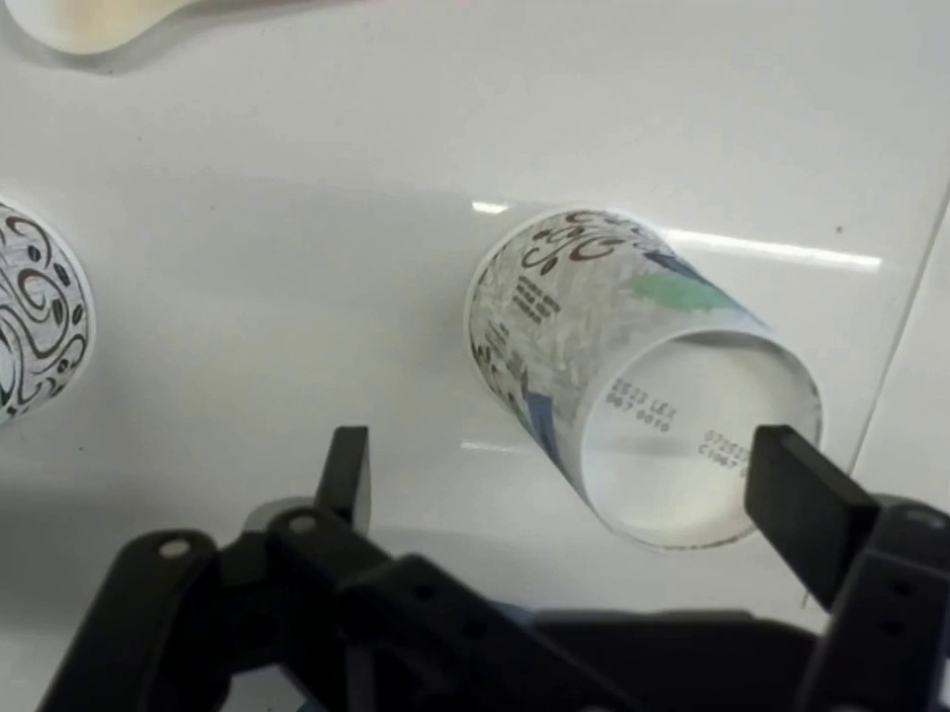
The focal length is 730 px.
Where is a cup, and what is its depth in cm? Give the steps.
Pixel: (635, 369)
Endpoints: (551, 459), (721, 290)
Size in pixels = √((721 − 551)² + (459 − 290)²) = 240 px
Actual size ≈ 5.9 cm
Depth = focal length × actual size / size in pixels = 730 × 5.9 / 240 = 17.9 cm
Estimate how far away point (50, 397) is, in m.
0.27
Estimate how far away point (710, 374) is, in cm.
17.0
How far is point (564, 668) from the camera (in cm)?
7.6
